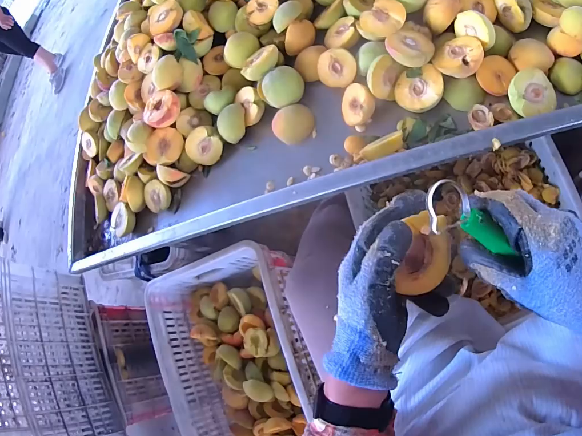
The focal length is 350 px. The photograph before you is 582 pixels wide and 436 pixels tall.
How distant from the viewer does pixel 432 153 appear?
35.6 centimetres

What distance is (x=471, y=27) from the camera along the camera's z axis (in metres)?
0.350

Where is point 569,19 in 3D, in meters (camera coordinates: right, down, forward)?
(0.334, -0.260, 0.285)

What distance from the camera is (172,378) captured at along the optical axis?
2.390 ft

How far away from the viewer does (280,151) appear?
0.518m

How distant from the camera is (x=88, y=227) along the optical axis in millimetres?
757

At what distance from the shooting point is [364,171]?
38.7cm

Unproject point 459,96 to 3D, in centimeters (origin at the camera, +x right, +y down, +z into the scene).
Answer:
(20.4, -15.4, 38.3)

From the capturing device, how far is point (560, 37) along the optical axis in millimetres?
309

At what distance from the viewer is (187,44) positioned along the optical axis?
540mm

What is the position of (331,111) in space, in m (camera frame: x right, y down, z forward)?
(0.055, -0.153, 0.488)

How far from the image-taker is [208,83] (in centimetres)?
58.4
